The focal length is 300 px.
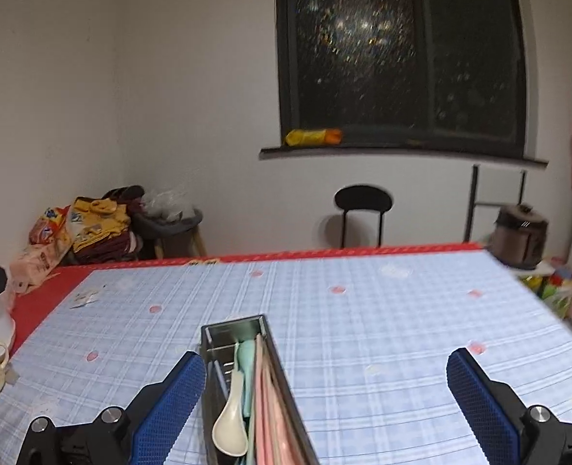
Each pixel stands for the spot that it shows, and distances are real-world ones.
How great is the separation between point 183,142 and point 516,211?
1.59 metres

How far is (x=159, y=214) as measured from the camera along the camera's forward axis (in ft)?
3.86

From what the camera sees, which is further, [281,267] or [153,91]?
[153,91]

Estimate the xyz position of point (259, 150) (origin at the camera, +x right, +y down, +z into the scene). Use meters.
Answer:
(-0.127, -0.380, 1.343)

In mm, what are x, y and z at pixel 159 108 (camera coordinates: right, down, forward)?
(-630, -616, 1295)

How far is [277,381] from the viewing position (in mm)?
317

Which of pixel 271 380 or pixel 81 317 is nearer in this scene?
pixel 271 380

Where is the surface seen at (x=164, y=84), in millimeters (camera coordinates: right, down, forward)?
(-611, -730, 1256)

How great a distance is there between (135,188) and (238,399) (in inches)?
49.50

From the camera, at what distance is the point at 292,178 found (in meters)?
1.37

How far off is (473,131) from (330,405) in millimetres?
1626

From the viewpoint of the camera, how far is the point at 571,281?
1.11 m

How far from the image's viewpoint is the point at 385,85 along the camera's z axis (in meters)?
1.31

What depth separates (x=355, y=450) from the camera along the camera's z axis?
237mm

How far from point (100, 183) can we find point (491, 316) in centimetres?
151.3

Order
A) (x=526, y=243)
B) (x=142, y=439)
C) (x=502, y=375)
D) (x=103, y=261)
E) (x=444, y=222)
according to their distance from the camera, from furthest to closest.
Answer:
(x=444, y=222) → (x=526, y=243) → (x=103, y=261) → (x=502, y=375) → (x=142, y=439)

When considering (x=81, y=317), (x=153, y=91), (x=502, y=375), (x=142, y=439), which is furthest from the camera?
(x=153, y=91)

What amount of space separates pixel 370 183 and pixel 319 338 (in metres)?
1.07

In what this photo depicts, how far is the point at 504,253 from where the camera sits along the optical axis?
110.1cm

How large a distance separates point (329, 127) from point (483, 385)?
4.722ft

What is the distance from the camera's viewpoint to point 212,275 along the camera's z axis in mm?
638

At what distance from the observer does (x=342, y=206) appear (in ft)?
4.07

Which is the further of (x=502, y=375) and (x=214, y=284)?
(x=214, y=284)
